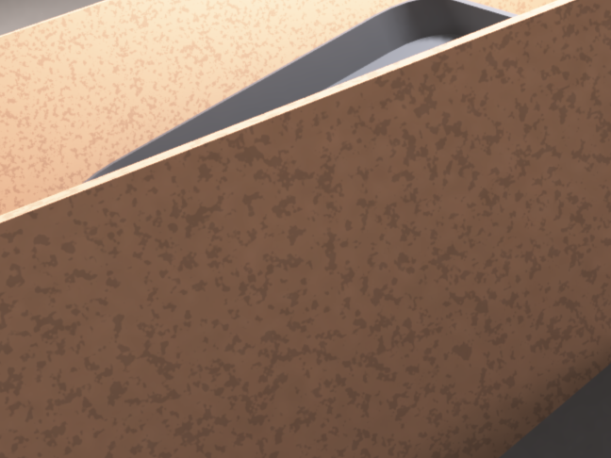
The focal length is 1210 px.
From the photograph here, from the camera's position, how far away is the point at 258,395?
0.266 m

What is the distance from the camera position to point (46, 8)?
226.7cm

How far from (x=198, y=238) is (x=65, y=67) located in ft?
1.308

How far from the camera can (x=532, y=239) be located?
287 mm

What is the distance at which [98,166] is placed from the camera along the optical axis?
64.5cm

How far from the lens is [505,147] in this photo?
0.918ft

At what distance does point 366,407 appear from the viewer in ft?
0.910

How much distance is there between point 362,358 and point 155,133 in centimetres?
40.0

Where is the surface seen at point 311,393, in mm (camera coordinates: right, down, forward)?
(1, 37, 271)

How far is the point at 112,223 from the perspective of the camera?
246 mm

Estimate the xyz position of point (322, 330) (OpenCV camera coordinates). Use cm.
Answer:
(0.4, 2.2, 26.9)

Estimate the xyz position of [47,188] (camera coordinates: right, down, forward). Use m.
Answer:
(-0.136, -0.022, 0.637)

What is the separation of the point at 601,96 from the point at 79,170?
0.401 m

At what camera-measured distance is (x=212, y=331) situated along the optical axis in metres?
0.259

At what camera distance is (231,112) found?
0.624 metres
